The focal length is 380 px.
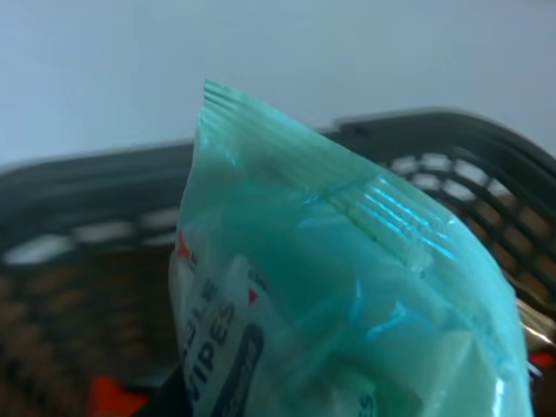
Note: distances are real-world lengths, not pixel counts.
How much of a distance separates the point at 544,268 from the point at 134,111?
0.41 m

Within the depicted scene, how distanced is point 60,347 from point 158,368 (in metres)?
0.11

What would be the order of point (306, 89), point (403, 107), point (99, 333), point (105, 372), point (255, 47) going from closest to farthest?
point (99, 333) → point (105, 372) → point (255, 47) → point (306, 89) → point (403, 107)

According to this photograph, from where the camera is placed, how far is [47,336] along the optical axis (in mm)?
233

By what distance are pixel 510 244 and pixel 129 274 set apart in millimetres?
320

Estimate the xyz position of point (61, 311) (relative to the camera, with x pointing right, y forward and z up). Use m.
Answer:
(-0.136, 0.239, -0.065)

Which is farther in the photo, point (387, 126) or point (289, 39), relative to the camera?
point (289, 39)

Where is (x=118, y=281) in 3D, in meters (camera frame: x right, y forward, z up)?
(-0.110, 0.262, -0.050)

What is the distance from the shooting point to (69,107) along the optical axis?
36.6 cm

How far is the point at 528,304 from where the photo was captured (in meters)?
0.28

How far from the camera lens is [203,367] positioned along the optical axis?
0.07 m

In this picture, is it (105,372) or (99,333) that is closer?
(99,333)

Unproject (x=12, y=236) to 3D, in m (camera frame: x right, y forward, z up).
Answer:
(-0.140, 0.201, -0.015)

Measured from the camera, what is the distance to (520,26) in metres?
0.48

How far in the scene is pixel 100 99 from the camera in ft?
1.21

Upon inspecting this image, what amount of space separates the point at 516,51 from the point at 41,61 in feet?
1.87

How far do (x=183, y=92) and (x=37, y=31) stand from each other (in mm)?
131

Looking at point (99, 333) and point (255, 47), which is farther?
point (255, 47)

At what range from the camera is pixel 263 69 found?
40.3cm

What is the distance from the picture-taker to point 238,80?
1.319 feet

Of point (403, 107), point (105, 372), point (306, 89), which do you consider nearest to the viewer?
point (105, 372)

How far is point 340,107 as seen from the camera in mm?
475

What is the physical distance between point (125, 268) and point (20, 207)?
81mm
